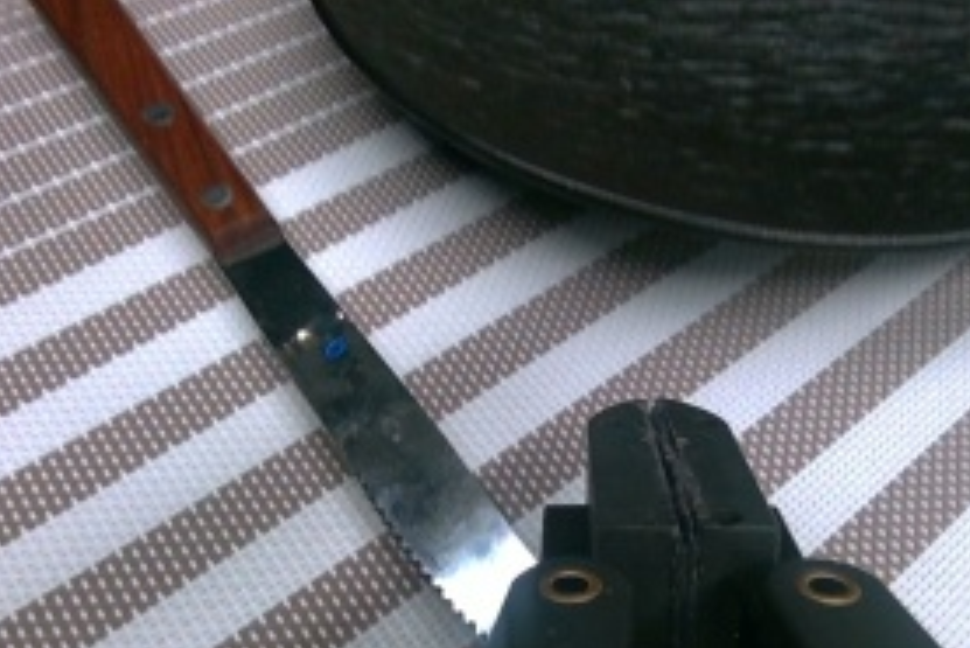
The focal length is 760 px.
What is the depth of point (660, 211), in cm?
12.5
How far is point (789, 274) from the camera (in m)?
0.152
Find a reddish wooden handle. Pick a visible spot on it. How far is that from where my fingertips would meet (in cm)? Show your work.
Where the fingertips would meet: at (649, 467), depth ≈ 11.4 cm
Reddish wooden handle: at (96, 29), depth ≈ 16.6 cm
Forward = object depth - fingertip depth = 16.6 - 11.4 = 5.2 cm
Right of the fingertips ≈ -11.8 cm
Down from the fingertips ≈ -9.3 cm
Distance = √(forward² + right² + down²) = √(5.2² + (-11.8)² + (-9.3)²) = 15.9 cm
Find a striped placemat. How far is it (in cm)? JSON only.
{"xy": [124, 565], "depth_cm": 11.5}
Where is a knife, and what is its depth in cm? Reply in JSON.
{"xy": [439, 509], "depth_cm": 12.1}
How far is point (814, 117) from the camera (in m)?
0.160
